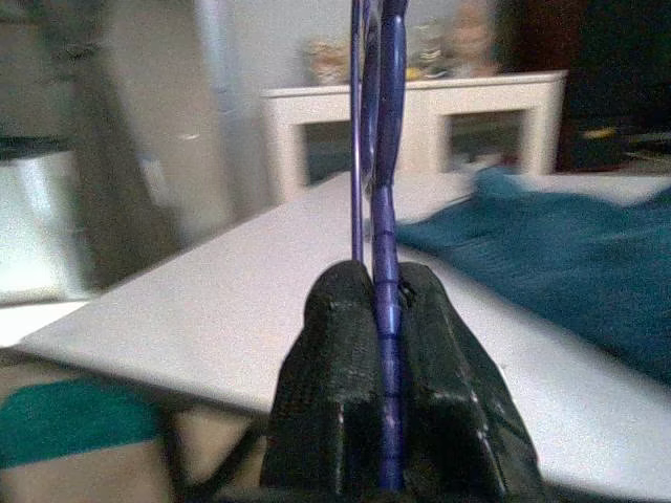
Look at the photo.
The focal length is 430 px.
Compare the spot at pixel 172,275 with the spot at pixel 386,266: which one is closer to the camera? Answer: The spot at pixel 386,266 is closer to the camera.
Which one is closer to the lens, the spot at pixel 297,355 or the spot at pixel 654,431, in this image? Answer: Going with the spot at pixel 297,355.
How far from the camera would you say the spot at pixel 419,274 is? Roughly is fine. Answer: I'd estimate 0.08 metres.
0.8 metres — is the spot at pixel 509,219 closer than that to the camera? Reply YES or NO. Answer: YES.
